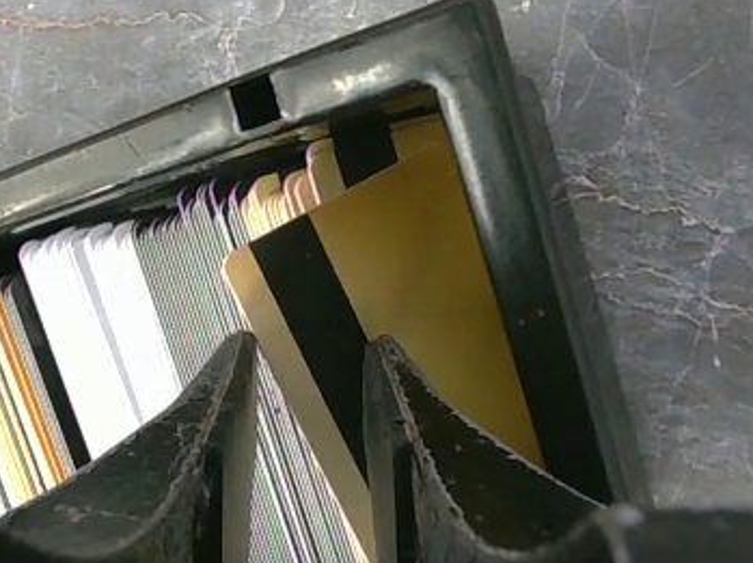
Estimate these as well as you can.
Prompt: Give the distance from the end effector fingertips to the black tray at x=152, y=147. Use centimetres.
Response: 4.6

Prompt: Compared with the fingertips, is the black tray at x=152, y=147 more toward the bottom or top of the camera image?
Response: top

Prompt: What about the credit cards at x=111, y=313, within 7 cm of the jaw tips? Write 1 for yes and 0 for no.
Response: 1

